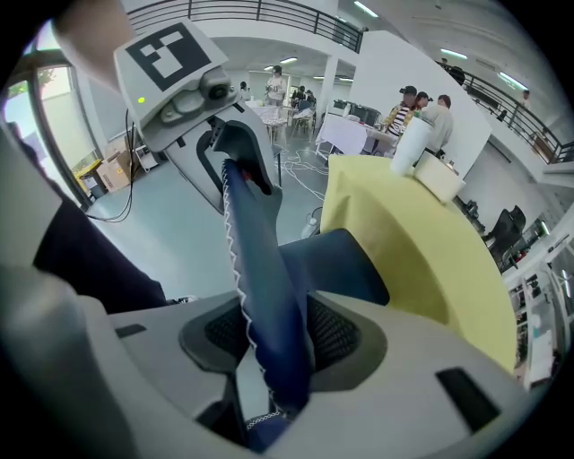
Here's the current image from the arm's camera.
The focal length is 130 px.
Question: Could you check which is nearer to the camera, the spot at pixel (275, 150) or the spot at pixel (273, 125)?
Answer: spot at pixel (275, 150)

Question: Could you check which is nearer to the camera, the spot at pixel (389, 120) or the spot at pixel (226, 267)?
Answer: spot at pixel (226, 267)

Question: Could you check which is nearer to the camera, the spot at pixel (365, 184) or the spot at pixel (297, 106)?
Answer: spot at pixel (365, 184)

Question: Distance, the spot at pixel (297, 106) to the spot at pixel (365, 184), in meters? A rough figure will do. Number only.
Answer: 4.2

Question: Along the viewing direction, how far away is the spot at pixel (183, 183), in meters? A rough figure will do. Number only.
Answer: 1.5

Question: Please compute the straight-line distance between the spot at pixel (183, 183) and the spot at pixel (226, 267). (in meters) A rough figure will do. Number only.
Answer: 1.3

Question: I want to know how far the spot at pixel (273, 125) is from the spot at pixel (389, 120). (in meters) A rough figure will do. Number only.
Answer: 1.7

